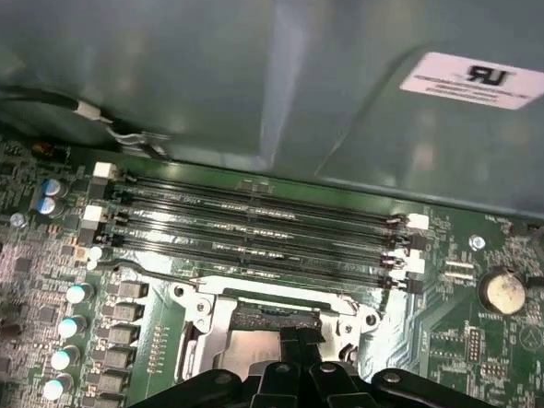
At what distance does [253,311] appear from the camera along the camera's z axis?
0.172m

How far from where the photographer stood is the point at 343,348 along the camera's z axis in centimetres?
17.1

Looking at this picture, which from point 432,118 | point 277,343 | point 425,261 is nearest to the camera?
point 432,118

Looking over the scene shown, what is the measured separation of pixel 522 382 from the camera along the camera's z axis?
18.0 centimetres

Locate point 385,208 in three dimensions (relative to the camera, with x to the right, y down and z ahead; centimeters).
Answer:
(5.8, 0.2, 18.7)

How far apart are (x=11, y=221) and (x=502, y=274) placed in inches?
9.51

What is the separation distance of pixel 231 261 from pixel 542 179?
5.30 inches

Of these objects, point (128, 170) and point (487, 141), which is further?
point (128, 170)

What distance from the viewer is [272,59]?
3.59 inches

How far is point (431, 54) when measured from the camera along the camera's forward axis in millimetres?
74

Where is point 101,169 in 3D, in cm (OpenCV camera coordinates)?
(-7.7, -1.6, 16.5)

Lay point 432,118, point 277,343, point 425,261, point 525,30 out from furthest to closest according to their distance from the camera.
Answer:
point 425,261, point 277,343, point 432,118, point 525,30

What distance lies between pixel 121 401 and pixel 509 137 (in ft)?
0.608

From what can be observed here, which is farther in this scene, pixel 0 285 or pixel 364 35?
pixel 0 285

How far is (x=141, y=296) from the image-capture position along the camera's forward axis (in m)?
0.172

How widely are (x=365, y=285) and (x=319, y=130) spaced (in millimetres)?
93

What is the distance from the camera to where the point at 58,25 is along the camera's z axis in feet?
0.304

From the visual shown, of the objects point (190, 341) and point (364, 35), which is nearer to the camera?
point (364, 35)

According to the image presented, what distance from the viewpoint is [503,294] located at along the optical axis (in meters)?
0.180

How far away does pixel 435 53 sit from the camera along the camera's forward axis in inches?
2.91

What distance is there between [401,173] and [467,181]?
2.8 centimetres

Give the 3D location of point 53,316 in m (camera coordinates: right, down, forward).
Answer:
(-0.102, 0.053, 0.170)

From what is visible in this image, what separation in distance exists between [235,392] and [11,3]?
0.116 meters
